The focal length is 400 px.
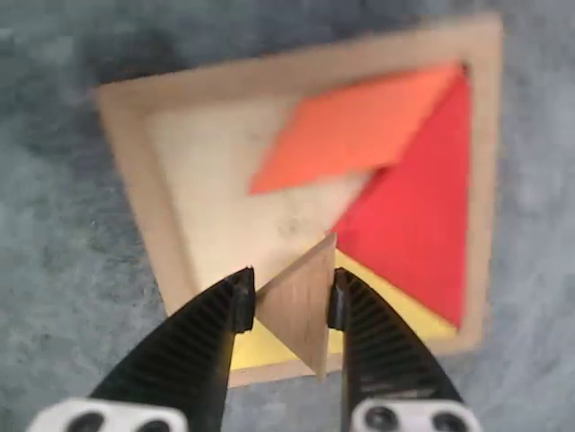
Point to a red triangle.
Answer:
(422,217)

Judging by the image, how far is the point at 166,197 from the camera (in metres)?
0.136

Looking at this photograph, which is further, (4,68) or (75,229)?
(75,229)

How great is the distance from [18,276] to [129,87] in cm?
8.2

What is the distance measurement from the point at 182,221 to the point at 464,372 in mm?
143

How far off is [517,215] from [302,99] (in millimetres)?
96

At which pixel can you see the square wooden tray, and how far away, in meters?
(145, 207), 0.134 meters

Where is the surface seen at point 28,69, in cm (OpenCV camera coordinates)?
(-8.0, -4.4, 12.0)

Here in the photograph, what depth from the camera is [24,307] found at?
0.493ft

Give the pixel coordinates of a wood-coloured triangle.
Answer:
(301, 310)

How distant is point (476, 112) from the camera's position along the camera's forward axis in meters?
0.131

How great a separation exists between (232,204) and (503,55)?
0.340 feet

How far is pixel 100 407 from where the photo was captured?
72 mm

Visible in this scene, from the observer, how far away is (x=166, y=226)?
138 mm

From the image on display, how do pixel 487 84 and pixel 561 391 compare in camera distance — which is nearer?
pixel 487 84

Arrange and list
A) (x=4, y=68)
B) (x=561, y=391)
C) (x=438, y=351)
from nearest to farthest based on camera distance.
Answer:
(x=4, y=68) < (x=438, y=351) < (x=561, y=391)

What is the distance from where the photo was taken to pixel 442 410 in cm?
7.7

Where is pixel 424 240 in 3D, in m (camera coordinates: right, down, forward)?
(0.046, 0.009, 0.146)

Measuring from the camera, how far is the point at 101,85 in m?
0.124

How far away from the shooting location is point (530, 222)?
0.159 metres
